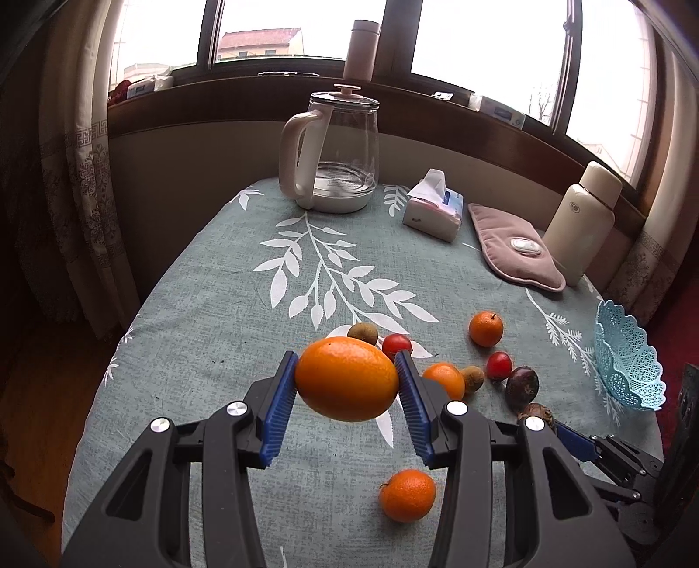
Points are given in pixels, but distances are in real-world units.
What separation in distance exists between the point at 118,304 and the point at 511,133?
128.8cm

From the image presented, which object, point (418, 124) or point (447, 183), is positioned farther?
point (447, 183)

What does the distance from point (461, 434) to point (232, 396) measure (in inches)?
7.00

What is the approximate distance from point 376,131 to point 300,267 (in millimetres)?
261

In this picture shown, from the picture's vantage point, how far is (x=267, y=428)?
0.225 feet

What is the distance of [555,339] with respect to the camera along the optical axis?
281 mm

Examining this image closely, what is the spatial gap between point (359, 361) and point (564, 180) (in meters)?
0.80

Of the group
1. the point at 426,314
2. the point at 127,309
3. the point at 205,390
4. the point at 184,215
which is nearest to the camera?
the point at 205,390

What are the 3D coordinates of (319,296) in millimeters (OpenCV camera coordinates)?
(-28, 9, 276)

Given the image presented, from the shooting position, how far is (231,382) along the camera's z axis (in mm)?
192

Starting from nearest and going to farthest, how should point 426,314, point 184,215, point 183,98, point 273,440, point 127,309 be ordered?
point 273,440
point 426,314
point 183,98
point 184,215
point 127,309

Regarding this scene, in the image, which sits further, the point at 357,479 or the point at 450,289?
the point at 450,289

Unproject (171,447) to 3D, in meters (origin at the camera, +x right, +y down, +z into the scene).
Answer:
(-0.050, 0.045, 0.054)

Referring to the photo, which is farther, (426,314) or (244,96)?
(244,96)

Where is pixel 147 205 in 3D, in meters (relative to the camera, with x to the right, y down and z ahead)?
(-0.605, -0.252, 0.626)

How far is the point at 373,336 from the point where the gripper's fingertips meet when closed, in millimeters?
103

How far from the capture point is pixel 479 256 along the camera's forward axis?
394 millimetres

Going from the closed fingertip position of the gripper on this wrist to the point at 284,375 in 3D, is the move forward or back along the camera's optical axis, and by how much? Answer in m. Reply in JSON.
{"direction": "back", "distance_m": 0.034}

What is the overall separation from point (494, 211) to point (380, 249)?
0.29 m

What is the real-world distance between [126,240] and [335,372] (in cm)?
99.4

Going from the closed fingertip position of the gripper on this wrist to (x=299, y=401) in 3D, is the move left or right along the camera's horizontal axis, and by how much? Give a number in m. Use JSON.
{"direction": "left", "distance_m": 0.037}

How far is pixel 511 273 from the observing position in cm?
35.4

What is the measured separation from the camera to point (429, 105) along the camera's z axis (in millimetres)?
469

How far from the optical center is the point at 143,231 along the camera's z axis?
0.68 metres

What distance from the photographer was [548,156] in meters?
0.48

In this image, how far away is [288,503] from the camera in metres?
0.13

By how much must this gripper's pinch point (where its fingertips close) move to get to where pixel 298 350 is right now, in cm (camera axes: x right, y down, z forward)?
(-4.2, 2.0, 9.9)
